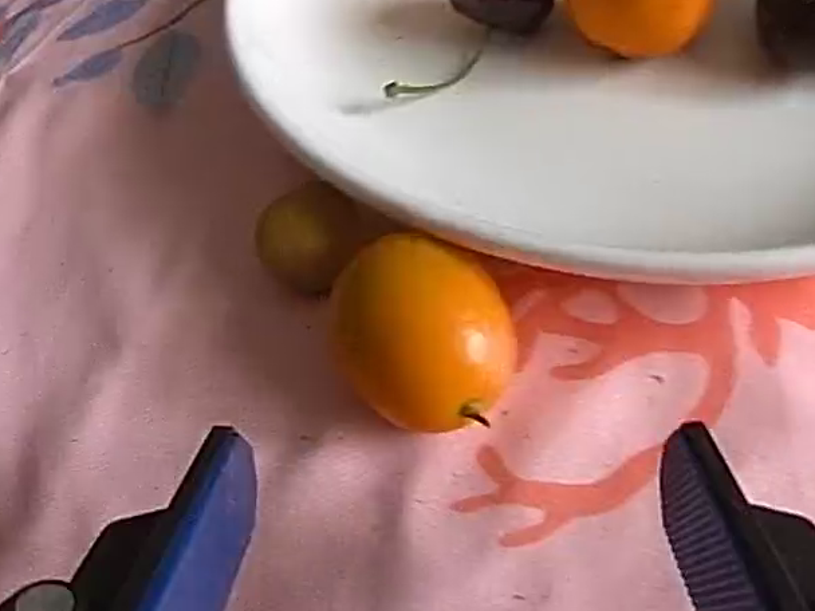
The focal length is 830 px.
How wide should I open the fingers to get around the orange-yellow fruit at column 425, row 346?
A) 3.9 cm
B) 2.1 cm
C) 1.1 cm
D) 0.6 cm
A

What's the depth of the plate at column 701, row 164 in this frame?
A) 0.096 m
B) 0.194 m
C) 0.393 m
B

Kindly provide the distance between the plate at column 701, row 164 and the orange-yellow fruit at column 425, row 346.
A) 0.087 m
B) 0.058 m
A

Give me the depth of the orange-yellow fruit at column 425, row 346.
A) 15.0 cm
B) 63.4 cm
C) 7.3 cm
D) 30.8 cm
A

